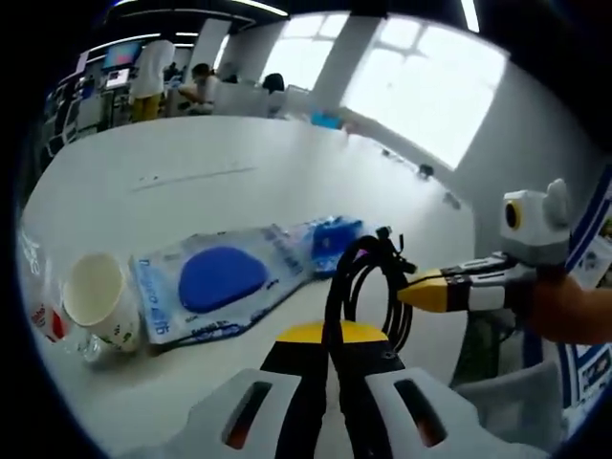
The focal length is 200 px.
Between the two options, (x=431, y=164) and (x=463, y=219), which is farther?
(x=431, y=164)

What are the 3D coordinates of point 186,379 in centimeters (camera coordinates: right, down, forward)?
(-12.9, 13.2, 11.8)

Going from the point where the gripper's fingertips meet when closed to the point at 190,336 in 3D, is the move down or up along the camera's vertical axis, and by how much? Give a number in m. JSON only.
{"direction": "down", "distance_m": 0.046}

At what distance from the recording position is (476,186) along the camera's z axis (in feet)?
5.35

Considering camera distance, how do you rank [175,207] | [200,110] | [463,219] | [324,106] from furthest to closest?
1. [324,106]
2. [200,110]
3. [463,219]
4. [175,207]

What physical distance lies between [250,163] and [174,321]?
1.380 ft

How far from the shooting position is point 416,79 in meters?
1.66

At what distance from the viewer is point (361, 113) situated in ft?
7.36

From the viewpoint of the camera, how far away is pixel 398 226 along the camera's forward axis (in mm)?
500

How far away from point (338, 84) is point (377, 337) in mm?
3010

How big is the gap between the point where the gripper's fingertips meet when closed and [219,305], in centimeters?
12.9

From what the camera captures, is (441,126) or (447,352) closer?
(447,352)

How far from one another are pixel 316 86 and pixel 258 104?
1701mm

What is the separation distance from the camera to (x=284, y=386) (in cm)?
5.1

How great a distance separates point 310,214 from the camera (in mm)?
389

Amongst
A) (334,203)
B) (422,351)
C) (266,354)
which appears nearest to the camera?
(266,354)

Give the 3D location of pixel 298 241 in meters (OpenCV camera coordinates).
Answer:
(-0.038, 0.008, 0.282)

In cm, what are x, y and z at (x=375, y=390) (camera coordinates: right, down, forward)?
(1.6, 4.9, 4.9)

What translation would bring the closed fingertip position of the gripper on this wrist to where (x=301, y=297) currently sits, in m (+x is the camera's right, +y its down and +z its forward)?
(-0.028, 0.027, 0.120)

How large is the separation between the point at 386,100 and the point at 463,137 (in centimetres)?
100.8

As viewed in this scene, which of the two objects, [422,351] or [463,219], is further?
[463,219]

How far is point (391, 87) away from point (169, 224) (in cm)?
262.5

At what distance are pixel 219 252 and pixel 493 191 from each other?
2.29 m

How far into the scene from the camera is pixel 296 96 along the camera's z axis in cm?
155.1

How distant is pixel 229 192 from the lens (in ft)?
1.14

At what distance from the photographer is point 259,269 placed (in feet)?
0.79

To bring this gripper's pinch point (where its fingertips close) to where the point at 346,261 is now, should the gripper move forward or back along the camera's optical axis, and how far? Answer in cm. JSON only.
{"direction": "forward", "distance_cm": 2.8}
